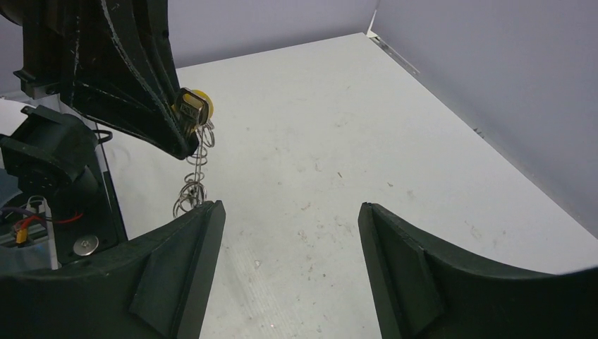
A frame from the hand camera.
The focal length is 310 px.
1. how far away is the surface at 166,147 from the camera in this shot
Roughly 21.4 centimetres.
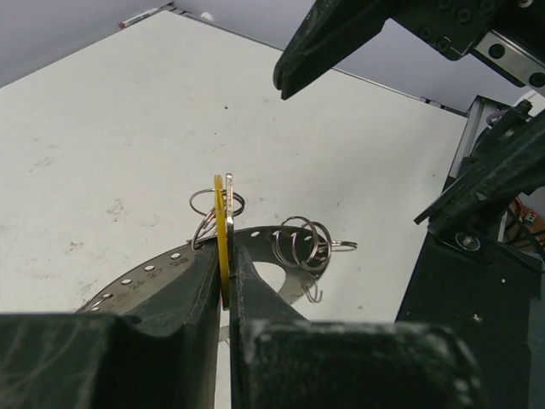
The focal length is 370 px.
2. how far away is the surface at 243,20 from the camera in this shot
Roughly 87.0 centimetres.
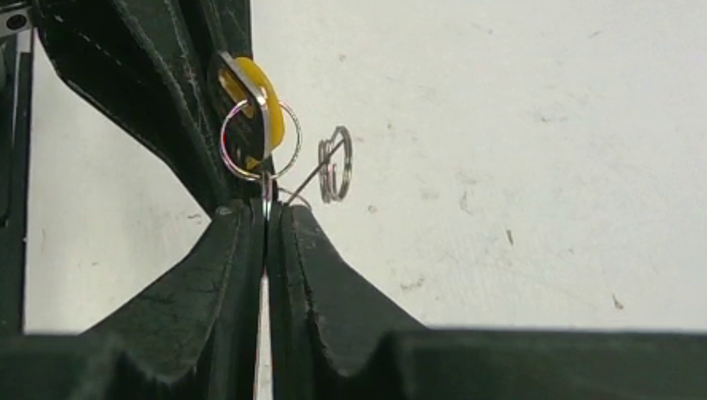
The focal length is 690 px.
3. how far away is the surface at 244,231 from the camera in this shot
Roughly 12.9 centimetres.
